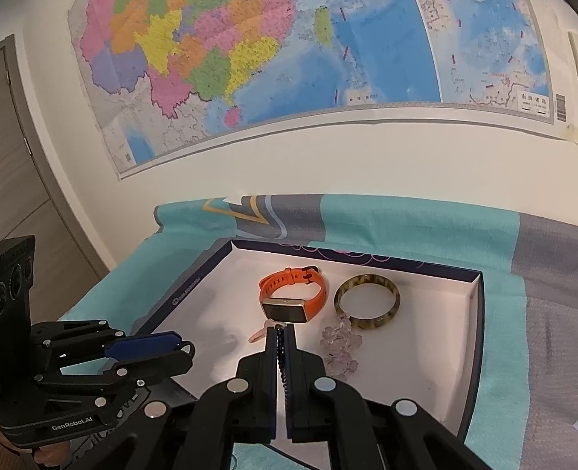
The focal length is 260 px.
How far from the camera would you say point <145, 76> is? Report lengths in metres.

That's 0.377m.

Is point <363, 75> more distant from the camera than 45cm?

No

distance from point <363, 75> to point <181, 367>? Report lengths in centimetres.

Close to 31.8cm.

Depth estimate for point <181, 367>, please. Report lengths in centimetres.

Close to 14.7cm.

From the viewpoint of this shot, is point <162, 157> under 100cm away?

Yes

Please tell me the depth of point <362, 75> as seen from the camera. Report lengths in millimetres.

240mm.

